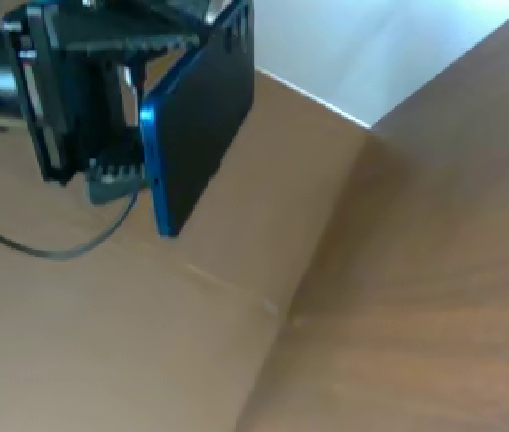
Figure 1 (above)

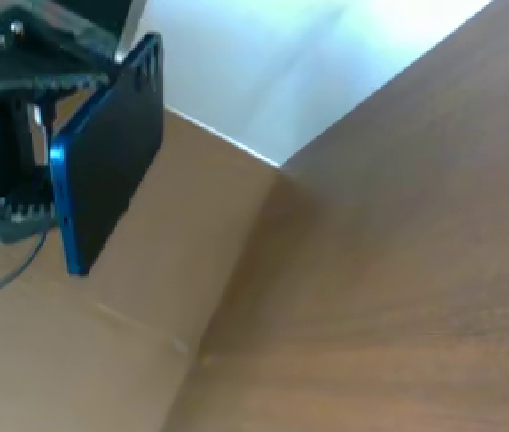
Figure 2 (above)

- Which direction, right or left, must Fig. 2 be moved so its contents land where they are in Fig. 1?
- Right
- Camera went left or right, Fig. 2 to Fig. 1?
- Left
